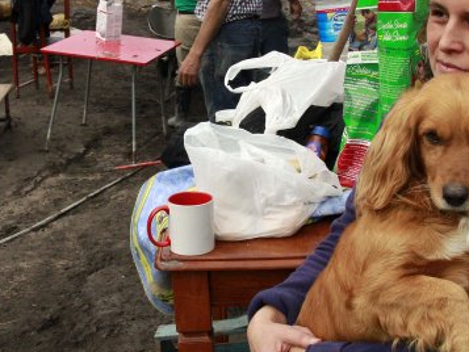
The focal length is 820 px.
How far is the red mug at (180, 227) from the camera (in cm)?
257.4
